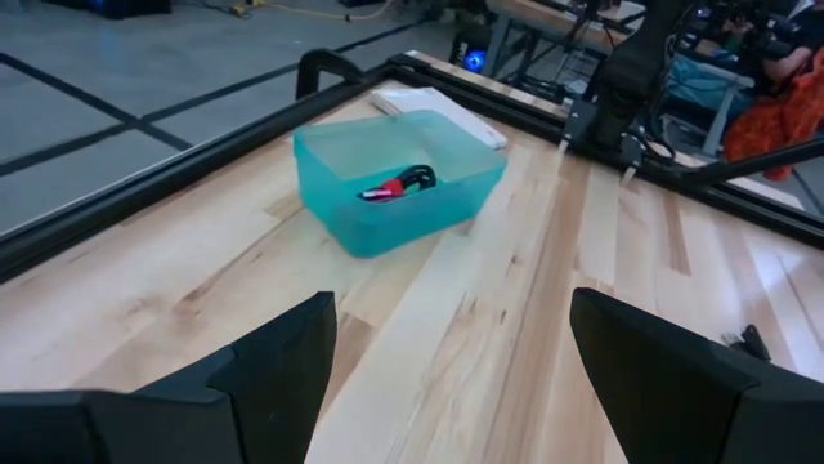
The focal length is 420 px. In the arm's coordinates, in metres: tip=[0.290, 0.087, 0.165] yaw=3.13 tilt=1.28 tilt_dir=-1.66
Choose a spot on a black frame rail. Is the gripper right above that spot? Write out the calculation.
Black frame rail: pixel (65, 227)
Where the gripper would land: below the picture
Error right in the picture ≈ -0.233 m
Error up in the picture ≈ 0.163 m
Picture right, in the arm's axes = (cos(yaw), sin(yaw)) = (cos(3.13), sin(3.13)) = (-1.000, 0.012)
Picture up, in the arm's axes = (-sin(yaw), cos(yaw)) = (-0.012, -1.000)
Move = error right × picture right + error up × picture up = -0.233 × (-1.000, 0.012) + 0.163 × (-0.012, -1.000) = (0.231, -0.166) m
Goal = tip + move = (0.290, 0.087) + (0.231, -0.166) = (0.521, -0.079) m
Distance to move = √(0.231² + (-0.166)²) = 0.284 m
Lined up (within 0.02 m)? 0.284 ≥ 0.02, so no
